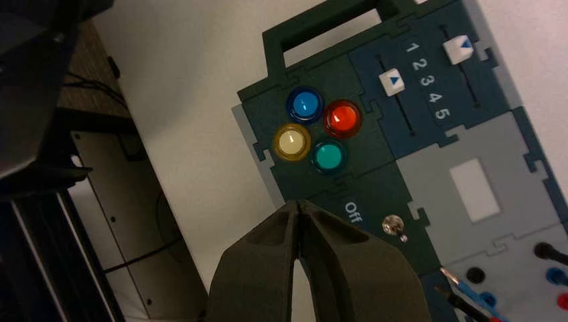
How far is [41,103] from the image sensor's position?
24.7cm

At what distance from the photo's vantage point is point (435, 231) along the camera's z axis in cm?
23.7

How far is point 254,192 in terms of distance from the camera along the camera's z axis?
339 millimetres

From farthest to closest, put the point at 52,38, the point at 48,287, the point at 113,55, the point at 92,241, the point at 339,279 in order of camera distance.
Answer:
the point at 92,241 → the point at 113,55 → the point at 48,287 → the point at 52,38 → the point at 339,279

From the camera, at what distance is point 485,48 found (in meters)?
0.23

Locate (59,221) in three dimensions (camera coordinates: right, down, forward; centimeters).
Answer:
(-26.0, 7.0, 33.4)

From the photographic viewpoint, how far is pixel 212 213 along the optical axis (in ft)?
1.13

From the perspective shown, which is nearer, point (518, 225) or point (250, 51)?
point (518, 225)

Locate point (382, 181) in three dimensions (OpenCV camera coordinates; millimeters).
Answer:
(86, 16, 239)

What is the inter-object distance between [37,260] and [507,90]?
468 millimetres

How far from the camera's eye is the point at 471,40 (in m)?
0.23

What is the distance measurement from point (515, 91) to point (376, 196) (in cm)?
13.8

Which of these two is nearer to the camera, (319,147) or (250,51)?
(319,147)

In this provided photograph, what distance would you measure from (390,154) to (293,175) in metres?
0.08

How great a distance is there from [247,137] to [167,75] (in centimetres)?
16.6

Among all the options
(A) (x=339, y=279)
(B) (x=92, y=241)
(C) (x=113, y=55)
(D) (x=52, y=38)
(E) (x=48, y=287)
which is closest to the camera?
(A) (x=339, y=279)

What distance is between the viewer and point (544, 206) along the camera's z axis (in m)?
0.23

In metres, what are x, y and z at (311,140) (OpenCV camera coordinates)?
(0.027, -0.019, 0.243)

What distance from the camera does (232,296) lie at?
0.07 metres

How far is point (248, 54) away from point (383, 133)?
0.19 m

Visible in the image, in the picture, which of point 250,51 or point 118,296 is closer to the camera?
point 250,51

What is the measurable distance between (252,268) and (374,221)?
0.623ft

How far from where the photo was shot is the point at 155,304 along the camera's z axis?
0.46 meters
